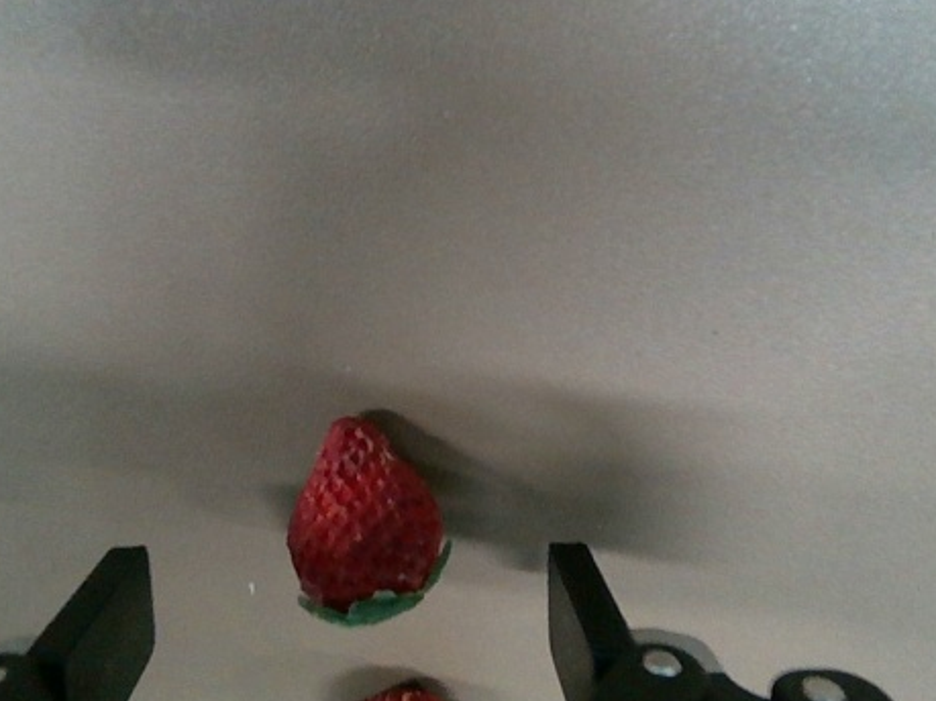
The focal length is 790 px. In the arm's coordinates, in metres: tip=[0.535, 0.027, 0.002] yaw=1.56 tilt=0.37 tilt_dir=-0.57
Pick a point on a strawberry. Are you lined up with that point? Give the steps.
Strawberry: pixel (368, 557)
Where the gripper would land: (350, 571)
Gap right in the image ~ 0.008 m
Gap up in the image ~ 0.019 m
Image right, in the arm's axes = (cos(yaw), sin(yaw)) = (cos(1.56), sin(1.56)) = (0.011, 1.000)
Image up, in the arm's axes = (-sin(yaw), cos(yaw)) = (-1.000, 0.011)
Move = gap right * image right + gap up * image up = 0.008 * (0.011, 1.000) + 0.019 * (-1.000, 0.011) = (-0.019, 0.008) m
New position = tip + move = (0.535, 0.027) + (-0.019, 0.008) = (0.516, 0.035) m
Length of the move = sqrt((-0.019)**2 + 0.008**2) = 0.021 m
Lined up (within 0.02 m)? 0.021 >= 0.02, so no
